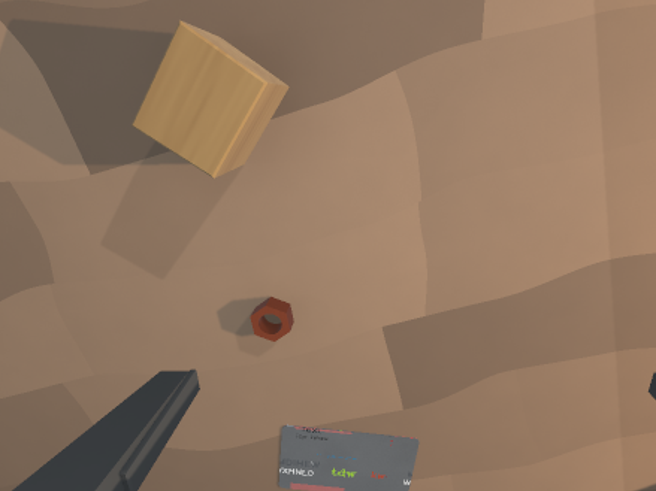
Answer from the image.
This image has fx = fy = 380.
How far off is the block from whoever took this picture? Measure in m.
0.136

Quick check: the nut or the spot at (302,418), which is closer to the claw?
nut

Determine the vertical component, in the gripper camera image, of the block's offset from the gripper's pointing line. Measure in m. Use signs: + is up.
0.053

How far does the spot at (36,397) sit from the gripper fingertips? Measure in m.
0.271

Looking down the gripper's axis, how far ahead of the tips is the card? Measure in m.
0.119

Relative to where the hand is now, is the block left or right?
left

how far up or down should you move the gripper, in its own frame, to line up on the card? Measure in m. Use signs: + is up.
-0.164

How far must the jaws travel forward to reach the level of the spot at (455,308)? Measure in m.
0.119

